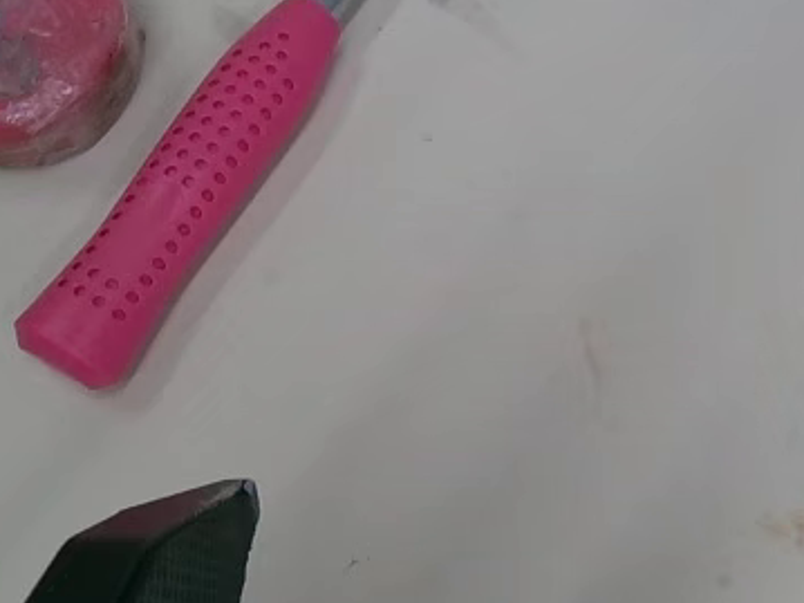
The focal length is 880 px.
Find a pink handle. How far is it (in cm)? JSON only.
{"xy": [92, 321], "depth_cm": 18.2}
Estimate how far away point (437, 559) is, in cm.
19.7
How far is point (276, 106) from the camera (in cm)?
20.0
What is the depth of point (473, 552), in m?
0.199
